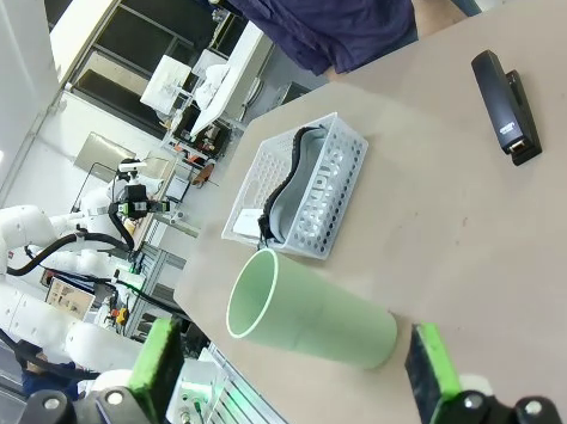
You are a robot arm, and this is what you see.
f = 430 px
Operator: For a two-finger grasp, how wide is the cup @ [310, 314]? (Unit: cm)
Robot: 7.4 centimeters
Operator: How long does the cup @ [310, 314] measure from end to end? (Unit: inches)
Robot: 6.9 inches
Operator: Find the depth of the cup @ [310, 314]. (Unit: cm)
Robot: 36.8 centimeters
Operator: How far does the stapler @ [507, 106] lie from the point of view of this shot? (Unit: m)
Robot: 0.355 meters
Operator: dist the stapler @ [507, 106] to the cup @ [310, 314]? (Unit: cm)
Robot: 26.4 centimeters
